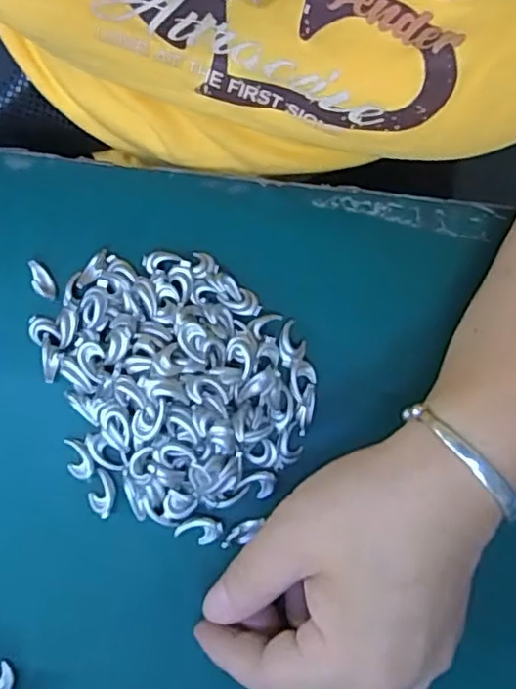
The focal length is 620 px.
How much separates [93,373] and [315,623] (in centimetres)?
13.0

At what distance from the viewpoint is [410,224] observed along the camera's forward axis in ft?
0.974

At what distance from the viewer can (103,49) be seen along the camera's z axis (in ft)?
0.672

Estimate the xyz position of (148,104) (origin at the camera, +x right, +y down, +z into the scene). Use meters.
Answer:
(-0.051, -0.112, 0.271)

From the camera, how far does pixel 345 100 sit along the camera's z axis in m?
0.200

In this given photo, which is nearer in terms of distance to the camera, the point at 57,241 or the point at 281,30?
the point at 281,30

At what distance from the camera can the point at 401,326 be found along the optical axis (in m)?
0.291

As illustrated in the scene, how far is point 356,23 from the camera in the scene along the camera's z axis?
17.7 centimetres

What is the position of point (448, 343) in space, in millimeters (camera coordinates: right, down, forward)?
(82, -3, 282)

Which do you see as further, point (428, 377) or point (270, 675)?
point (428, 377)

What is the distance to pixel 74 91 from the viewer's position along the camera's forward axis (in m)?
0.288

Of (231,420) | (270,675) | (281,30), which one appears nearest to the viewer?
(281,30)

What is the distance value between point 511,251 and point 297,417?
0.114 meters

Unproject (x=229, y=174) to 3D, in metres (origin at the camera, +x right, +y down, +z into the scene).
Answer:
(-0.015, -0.085, 0.297)

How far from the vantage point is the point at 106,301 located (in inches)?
10.93

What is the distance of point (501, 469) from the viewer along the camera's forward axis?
227mm

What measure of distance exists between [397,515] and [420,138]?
0.415 ft

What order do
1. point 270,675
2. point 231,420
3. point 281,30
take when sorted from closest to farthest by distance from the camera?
point 281,30 < point 270,675 < point 231,420

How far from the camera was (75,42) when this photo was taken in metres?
0.202

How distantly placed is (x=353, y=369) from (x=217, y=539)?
0.094 meters

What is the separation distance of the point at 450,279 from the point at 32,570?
8.86 inches

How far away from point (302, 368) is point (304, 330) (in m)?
0.018
